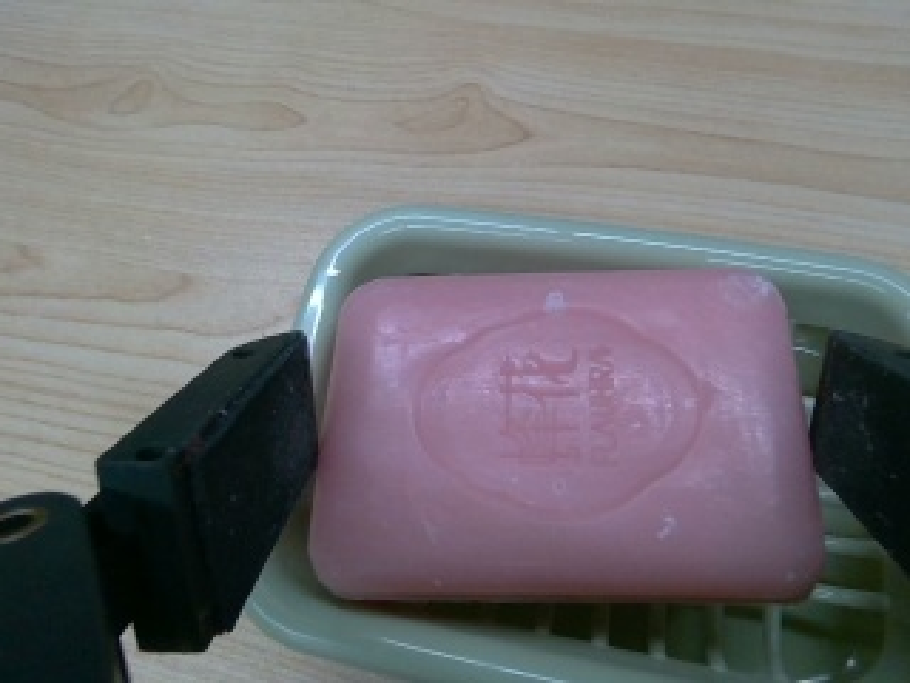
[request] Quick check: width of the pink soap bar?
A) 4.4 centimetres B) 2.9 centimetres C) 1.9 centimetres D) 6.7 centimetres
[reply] D)
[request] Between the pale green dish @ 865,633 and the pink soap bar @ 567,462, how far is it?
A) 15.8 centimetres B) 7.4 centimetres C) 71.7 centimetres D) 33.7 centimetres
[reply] B)
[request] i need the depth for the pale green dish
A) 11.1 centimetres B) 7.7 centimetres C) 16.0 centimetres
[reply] A)
